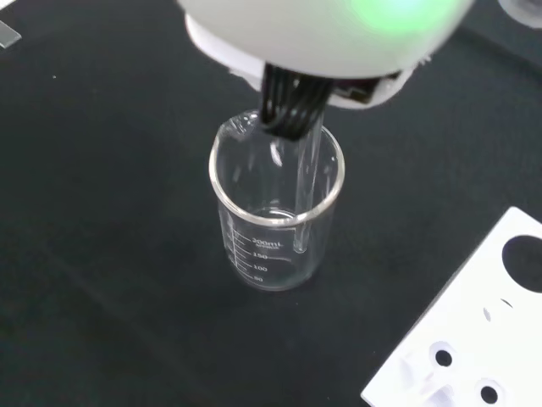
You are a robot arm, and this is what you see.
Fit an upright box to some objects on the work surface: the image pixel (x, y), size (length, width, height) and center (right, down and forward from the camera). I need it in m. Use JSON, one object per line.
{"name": "clear glass beaker", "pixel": [277, 197], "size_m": [0.066, 0.063, 0.098], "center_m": [0.002, 0.006, 0.300]}

